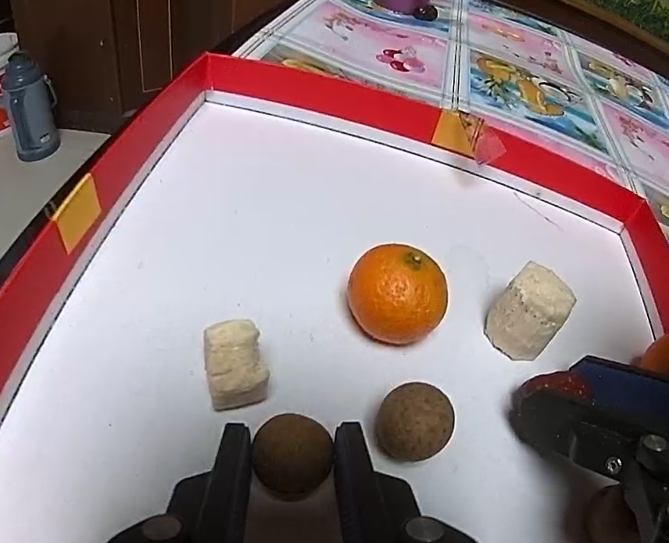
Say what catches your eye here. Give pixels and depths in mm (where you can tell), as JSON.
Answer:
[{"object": "date", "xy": [556, 387]}, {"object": "brown round fruit", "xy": [292, 455], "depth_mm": 109}, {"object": "red-rimmed white tray", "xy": [263, 180], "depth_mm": 204}]

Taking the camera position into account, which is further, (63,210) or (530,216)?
(530,216)

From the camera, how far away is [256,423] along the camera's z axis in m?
0.130

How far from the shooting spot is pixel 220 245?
0.571 feet

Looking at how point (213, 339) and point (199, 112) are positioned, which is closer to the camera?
point (213, 339)

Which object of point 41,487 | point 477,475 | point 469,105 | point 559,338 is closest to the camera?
point 41,487

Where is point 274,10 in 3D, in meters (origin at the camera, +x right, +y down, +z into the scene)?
(-0.047, -0.231, 0.377)

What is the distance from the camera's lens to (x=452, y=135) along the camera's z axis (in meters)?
0.237

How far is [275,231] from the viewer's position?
185 millimetres

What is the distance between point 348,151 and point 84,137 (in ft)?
5.065

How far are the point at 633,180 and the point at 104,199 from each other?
1.143ft

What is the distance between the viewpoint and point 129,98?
138.9 centimetres

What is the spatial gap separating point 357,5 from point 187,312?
1.384 ft

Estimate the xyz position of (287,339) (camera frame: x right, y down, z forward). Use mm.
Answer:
(-15, 22, 153)

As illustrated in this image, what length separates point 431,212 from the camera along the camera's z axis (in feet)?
0.707

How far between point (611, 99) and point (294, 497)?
50.7 cm

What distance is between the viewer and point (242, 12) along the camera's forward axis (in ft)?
4.113

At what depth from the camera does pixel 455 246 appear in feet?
0.667
